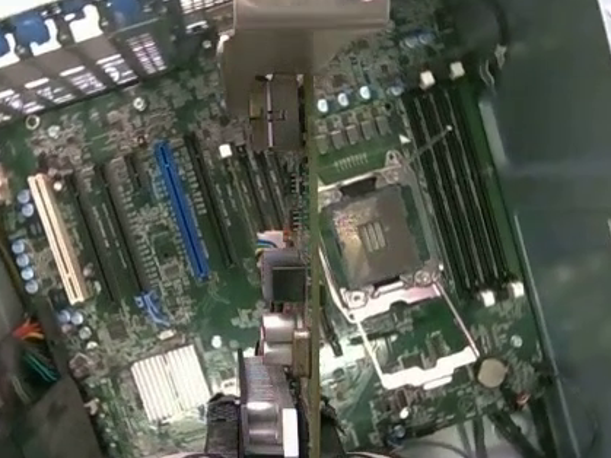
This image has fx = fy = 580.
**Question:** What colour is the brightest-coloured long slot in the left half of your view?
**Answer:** Blue

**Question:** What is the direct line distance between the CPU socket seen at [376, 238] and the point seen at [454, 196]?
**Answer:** approx. 0.058 m

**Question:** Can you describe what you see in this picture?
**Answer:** Two side-by-side views show green computer circuit boards inside a case, with expansion slots and a pale finned heatsink on the left and a processor socket beside long black slots on the right.

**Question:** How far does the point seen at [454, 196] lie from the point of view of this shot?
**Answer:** approx. 0.394 m

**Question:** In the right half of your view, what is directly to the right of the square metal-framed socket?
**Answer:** A row of long black slots

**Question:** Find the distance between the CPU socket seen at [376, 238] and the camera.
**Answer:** approx. 0.389 m

